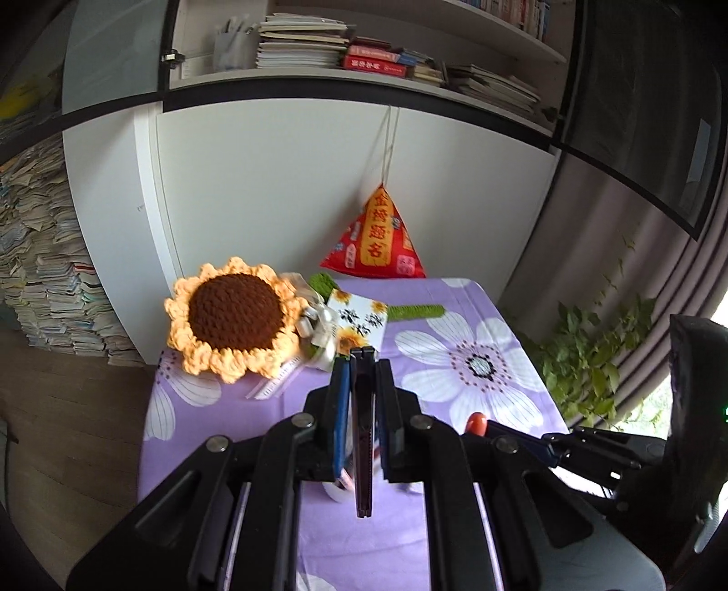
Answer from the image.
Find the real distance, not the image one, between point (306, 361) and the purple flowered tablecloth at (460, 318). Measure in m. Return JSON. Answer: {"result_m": 0.280}
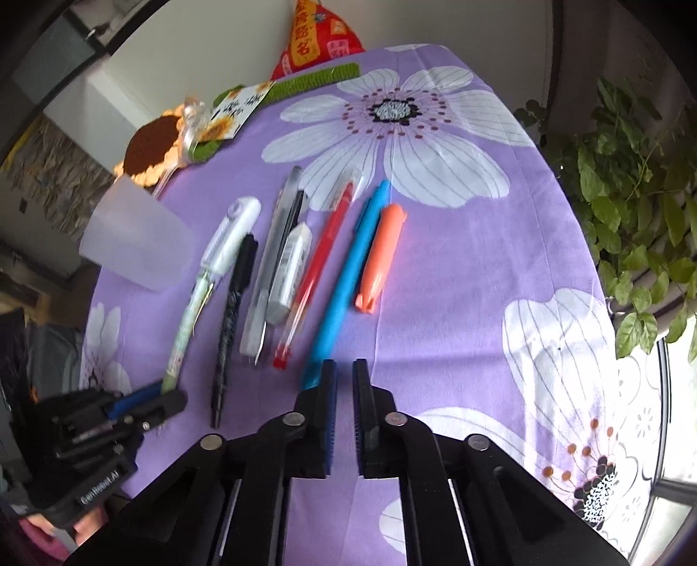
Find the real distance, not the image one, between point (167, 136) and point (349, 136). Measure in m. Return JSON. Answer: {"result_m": 0.283}
